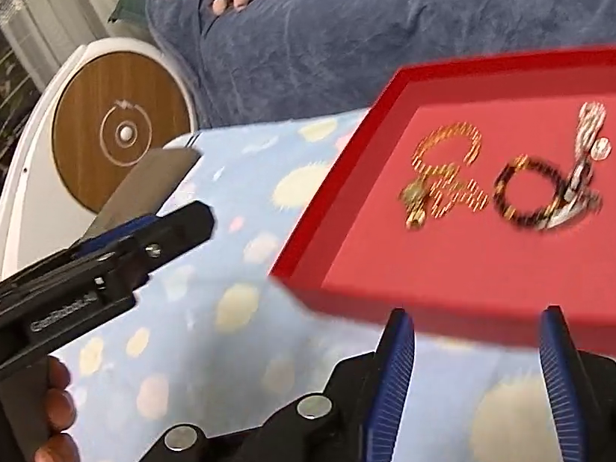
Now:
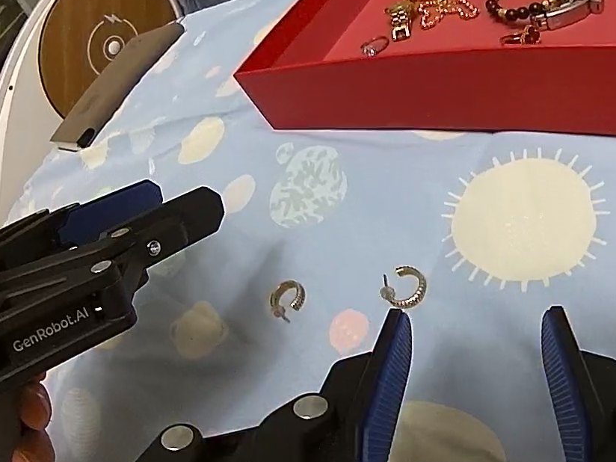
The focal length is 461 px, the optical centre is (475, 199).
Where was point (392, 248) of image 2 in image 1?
[423, 449]
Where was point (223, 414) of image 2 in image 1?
out of view
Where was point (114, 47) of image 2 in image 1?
[126, 133]
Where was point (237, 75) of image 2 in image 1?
[272, 276]
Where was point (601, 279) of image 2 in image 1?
out of view
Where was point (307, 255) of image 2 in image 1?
hidden
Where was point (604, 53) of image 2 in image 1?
[593, 323]
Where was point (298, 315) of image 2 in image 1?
out of view
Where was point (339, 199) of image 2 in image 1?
hidden
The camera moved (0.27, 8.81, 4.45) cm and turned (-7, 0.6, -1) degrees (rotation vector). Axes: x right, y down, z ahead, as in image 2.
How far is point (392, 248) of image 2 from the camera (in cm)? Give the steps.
Match in image 1: (423, 449)
Lens distortion: too large to triangulate
Estimated depth ~ 19.8 cm
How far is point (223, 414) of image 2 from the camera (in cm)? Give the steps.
Match in image 1: out of view, so can't triangulate
Estimated depth ~ 16.7 cm
